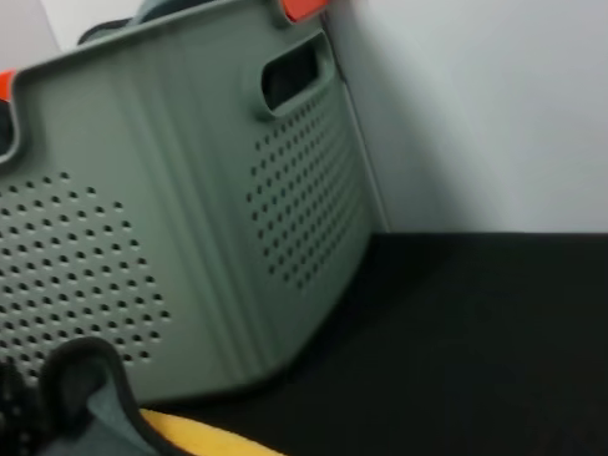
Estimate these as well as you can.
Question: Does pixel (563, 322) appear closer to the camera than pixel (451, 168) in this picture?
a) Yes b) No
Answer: a) Yes

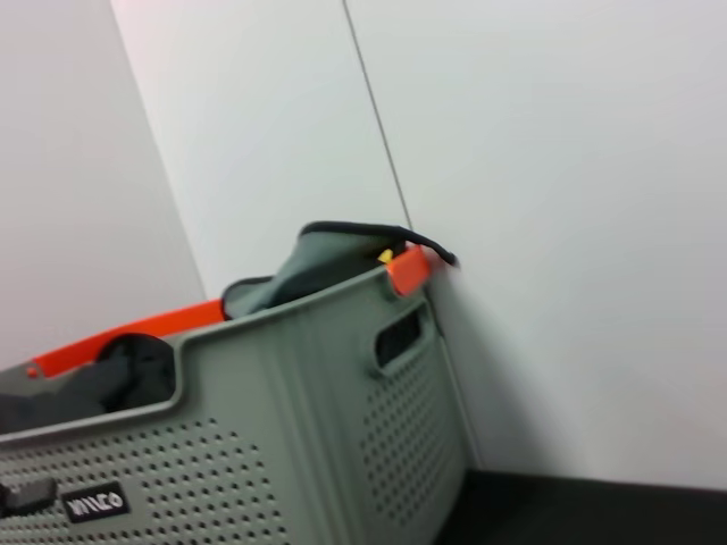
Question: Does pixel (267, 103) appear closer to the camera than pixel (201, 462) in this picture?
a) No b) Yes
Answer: a) No

